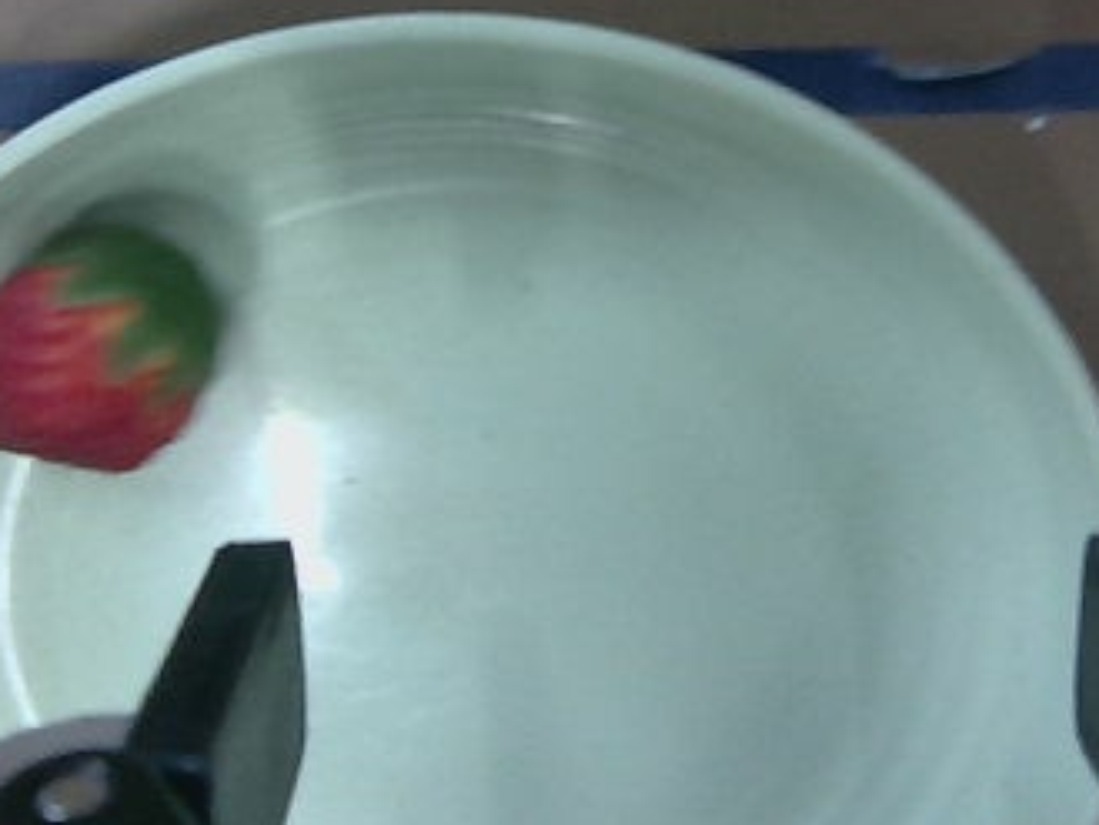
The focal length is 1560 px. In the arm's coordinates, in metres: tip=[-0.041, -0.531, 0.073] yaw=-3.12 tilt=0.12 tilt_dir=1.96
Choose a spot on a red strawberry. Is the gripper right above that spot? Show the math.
Red strawberry: pixel (95, 345)
Going straight down, the gripper lands at: (648, 336)
Error right in the picture ≈ -0.072 m
Error up in the picture ≈ 0.010 m
Picture right, in the arm's axes = (cos(yaw), sin(yaw)) = (cos(-3.12), sin(-3.12)) = (-1.000, -0.022)
Picture up, in the arm's axes = (-sin(yaw), cos(yaw)) = (0.022, -1.000)
Move = error right · picture right + error up · picture up = -0.072 · (-1.000, -0.022) + 0.010 · (0.022, -1.000) = (0.072, -0.008) m
Target = tip + move = (-0.041, -0.531) + (0.072, -0.008) = (0.031, -0.539) m
Length of the move = √(0.072² + (-0.008)²) = 0.072 m
Lined up (within 0.02 m)? 0.072 ≥ 0.02, so no
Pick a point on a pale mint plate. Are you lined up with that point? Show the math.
Pale mint plate: pixel (679, 462)
Going straight down, the gripper lands at: (648, 336)
Error right in the picture ≈ 0.005 m
Error up in the picture ≈ -0.021 m
Picture right, in the arm's axes = (cos(yaw), sin(yaw)) = (cos(-3.12), sin(-3.12)) = (-1.000, -0.022)
Picture up, in the arm's axes = (-sin(yaw), cos(yaw)) = (0.022, -1.000)
Move = error right · picture right + error up · picture up = 0.005 · (-1.000, -0.022) + (-0.021) · (0.022, -1.000) = (-0.005, 0.021) m
Target = tip + move = (-0.041, -0.531) + (-0.005, 0.021) = (-0.046, -0.510) m
Length of the move = √((-0.005)² + 0.021²) = 0.022 m
Lined up (within 0.02 m)? 0.022 ≥ 0.02, so no
